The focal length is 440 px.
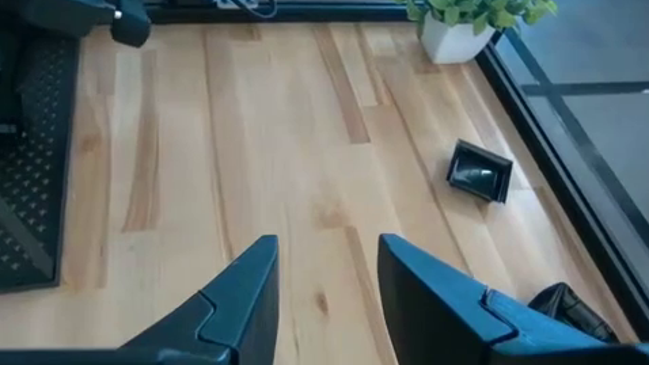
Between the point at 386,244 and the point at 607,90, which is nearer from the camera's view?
the point at 386,244

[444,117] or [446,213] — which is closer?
[446,213]

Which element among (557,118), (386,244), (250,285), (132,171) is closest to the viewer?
(250,285)

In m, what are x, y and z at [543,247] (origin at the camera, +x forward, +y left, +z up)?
(0.443, -0.213, -0.064)

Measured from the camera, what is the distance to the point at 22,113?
16.04 inches

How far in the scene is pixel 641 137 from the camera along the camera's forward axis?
190.3cm

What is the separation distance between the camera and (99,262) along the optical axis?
0.351 meters

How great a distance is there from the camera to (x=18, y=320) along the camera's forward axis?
31.5cm

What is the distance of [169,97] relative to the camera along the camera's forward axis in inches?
18.20

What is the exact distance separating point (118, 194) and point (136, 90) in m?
0.132

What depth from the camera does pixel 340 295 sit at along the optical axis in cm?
37.6

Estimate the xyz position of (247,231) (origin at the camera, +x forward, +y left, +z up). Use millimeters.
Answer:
(393, 69, -44)

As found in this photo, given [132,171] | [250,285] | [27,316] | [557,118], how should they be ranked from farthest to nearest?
[557,118], [132,171], [27,316], [250,285]

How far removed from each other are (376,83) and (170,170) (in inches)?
10.38

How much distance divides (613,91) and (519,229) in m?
1.986

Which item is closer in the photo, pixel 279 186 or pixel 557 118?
pixel 279 186

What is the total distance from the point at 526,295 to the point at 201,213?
0.303 m

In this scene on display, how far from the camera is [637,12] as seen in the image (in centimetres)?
248.8

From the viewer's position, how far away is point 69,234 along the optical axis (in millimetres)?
359

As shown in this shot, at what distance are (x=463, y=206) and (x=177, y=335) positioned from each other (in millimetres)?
425

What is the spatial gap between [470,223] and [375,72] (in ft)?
0.713

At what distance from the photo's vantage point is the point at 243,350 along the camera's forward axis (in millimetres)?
63

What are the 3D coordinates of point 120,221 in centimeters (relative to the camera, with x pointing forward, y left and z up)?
(37.4, 17.8, -3.4)
